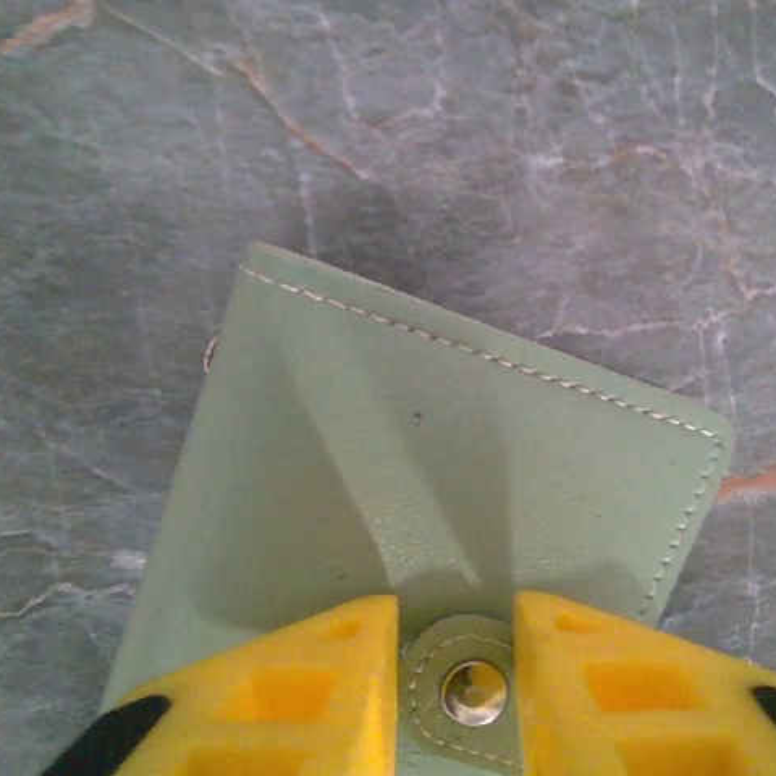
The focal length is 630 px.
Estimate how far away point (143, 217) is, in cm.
9.2
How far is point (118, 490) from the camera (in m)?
0.098
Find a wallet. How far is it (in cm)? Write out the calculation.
Position in the image: (387, 443)
Endpoints: (177, 473), (655, 623)
Size in the image = √((655 − 177)² + (623 − 473)²) = 501 px
Actual size ≈ 7.1 cm
Distance = focal length × actual size ÷ size in the image = 630 × 7.1 ÷ 501 = 8.9 cm
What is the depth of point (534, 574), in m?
0.088
